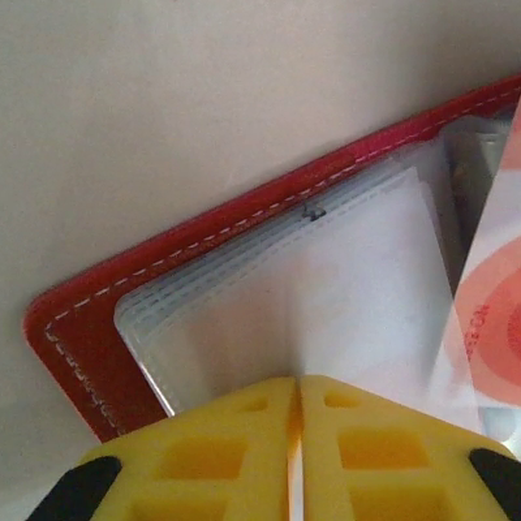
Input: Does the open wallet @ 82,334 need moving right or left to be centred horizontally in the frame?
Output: right
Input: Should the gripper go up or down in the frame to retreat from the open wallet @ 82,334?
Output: down
